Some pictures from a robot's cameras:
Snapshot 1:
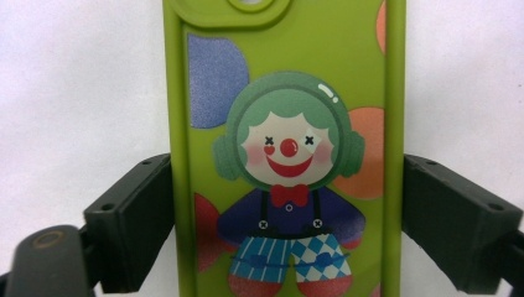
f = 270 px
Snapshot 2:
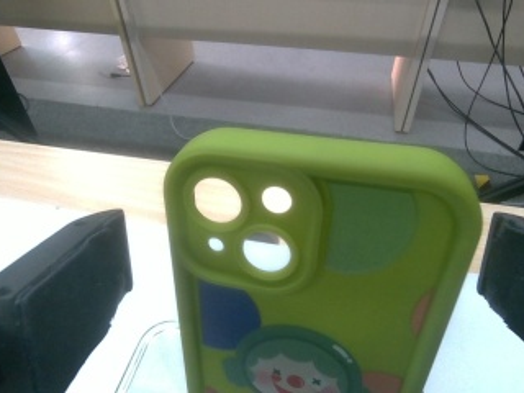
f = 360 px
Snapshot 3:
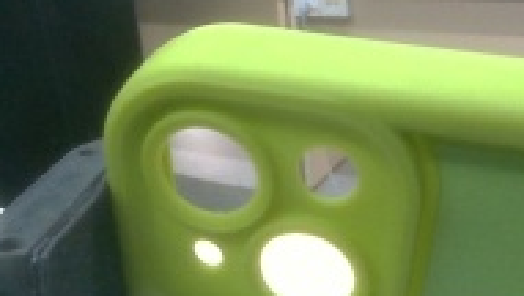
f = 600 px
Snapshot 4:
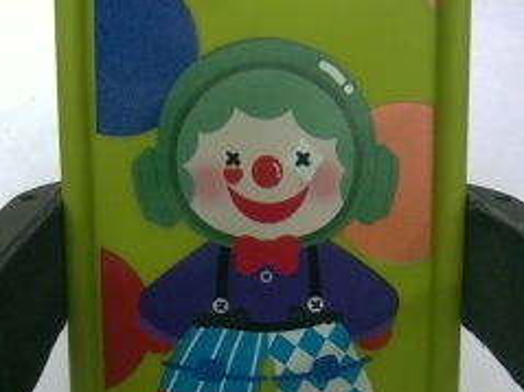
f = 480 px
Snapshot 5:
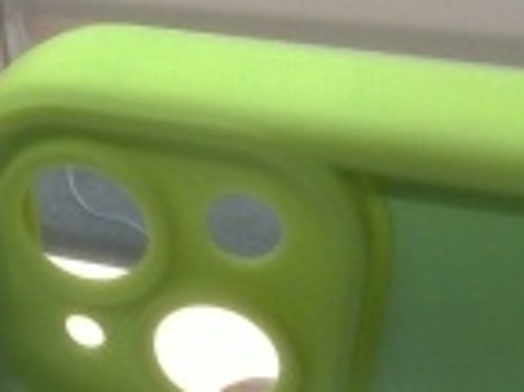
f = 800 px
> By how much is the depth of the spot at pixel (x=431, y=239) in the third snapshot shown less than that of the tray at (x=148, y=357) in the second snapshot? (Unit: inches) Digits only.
5.1
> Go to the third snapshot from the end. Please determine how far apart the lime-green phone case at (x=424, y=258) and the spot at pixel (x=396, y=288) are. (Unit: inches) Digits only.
0.2
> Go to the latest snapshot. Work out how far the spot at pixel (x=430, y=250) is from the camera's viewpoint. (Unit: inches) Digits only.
2.8
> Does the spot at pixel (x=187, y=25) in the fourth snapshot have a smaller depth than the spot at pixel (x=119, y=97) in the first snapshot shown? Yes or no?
Yes
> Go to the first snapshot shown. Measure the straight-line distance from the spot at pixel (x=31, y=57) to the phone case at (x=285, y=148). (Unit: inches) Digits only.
3.8
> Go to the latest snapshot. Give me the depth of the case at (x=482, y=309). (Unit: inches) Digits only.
2.9
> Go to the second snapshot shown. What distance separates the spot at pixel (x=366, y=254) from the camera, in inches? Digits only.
3.5
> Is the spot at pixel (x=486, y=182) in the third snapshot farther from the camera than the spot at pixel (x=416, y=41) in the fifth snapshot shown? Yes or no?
No
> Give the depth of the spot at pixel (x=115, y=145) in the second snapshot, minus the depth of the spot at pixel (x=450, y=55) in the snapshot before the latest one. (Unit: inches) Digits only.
55.0
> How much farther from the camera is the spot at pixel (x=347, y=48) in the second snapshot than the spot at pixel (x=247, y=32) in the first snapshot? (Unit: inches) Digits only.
50.8
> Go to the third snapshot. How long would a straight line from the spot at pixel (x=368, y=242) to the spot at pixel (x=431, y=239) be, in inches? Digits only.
0.3
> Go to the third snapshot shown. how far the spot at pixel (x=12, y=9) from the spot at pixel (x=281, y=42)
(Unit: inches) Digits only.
61.8
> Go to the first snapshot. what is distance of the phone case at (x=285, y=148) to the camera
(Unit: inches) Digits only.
3.2
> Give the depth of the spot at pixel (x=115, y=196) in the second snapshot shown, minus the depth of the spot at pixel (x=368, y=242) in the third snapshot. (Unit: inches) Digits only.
10.1
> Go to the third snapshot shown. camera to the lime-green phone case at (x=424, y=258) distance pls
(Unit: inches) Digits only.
2.9
